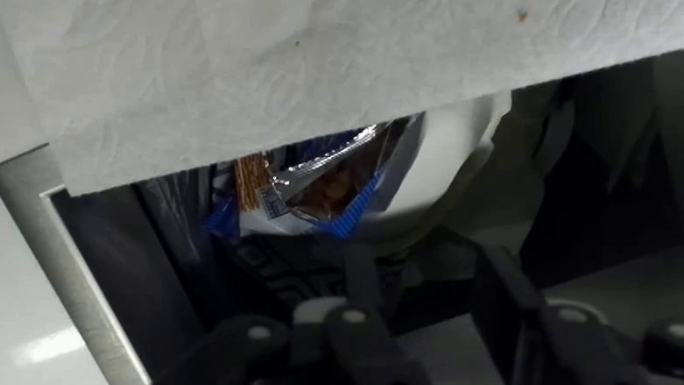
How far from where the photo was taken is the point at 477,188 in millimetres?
477

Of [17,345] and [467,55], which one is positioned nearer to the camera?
[467,55]

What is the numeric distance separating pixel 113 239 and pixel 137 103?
0.239ft

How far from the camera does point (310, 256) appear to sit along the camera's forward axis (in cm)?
47.6

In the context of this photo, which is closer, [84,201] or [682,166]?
[84,201]

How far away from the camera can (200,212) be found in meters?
0.45

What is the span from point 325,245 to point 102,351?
22.5cm

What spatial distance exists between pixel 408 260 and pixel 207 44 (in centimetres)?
30.6

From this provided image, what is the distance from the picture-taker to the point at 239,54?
23.1 centimetres

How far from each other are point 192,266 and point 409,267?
170 millimetres

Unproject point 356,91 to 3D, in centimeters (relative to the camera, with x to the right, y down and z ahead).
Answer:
(0.5, -3.6, 23.6)

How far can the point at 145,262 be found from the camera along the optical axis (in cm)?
30.4

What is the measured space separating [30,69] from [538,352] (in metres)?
0.20

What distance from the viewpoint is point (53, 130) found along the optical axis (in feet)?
0.78

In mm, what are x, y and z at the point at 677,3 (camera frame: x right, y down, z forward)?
(112, -63, 225)

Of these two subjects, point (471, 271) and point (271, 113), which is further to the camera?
point (471, 271)

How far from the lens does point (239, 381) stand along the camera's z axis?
10.3 centimetres

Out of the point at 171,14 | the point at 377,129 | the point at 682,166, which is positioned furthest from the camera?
the point at 377,129

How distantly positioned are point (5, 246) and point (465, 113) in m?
0.25

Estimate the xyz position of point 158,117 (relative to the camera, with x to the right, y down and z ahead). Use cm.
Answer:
(-6.9, -2.8, 23.7)

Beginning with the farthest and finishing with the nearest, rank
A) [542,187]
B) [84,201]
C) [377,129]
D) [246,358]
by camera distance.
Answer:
1. [542,187]
2. [377,129]
3. [84,201]
4. [246,358]

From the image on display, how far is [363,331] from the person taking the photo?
0.397 ft

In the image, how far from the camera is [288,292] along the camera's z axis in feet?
1.61
